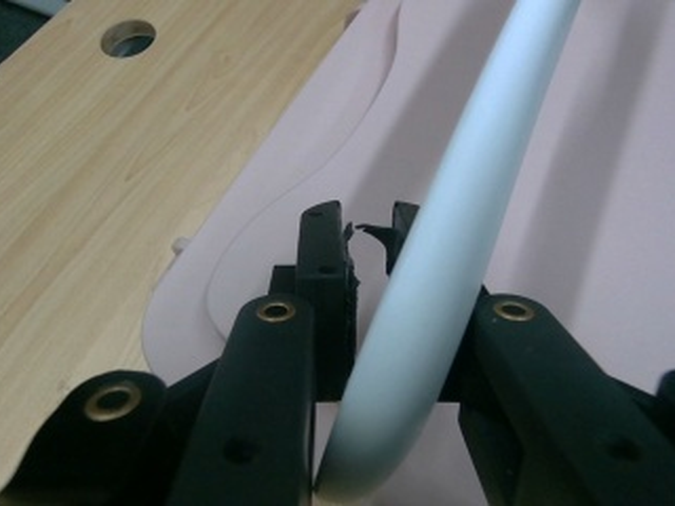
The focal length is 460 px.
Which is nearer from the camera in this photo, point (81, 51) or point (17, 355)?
point (17, 355)

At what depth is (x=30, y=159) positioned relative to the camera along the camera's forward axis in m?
0.35

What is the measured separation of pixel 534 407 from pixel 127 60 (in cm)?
44.0

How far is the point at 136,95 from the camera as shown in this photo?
37.7 centimetres

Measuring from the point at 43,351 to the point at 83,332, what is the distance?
2.6cm

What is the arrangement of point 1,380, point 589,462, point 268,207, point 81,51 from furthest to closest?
point 81,51, point 1,380, point 268,207, point 589,462

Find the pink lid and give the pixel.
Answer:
(627, 180)

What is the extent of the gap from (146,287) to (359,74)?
0.19 m

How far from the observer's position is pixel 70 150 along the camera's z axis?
354 mm

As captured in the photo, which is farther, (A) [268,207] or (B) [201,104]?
(B) [201,104]

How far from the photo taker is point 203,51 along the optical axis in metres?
0.40

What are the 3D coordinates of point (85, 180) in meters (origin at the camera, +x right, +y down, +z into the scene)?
(-0.189, -0.055, 0.341)

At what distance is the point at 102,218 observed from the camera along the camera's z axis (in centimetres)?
32.5

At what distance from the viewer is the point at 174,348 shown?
15.3cm

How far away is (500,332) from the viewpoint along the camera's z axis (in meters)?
0.07

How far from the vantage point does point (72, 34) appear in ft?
1.36

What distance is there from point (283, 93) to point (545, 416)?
0.36m

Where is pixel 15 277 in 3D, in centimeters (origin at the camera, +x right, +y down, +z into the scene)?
(-21.8, 1.6, 30.7)
